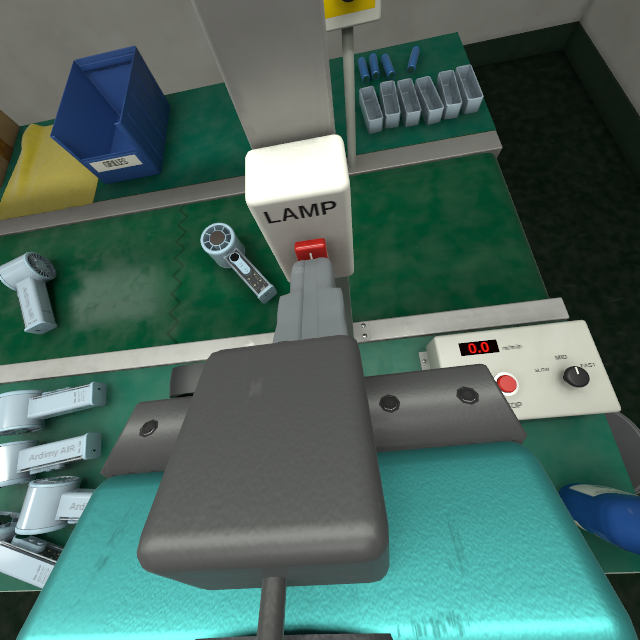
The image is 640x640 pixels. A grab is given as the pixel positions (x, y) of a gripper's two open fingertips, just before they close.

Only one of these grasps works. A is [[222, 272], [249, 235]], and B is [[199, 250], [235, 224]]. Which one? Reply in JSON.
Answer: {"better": "A", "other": "off_balance"}

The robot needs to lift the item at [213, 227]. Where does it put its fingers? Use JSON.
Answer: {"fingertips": [[228, 273], [253, 256]]}

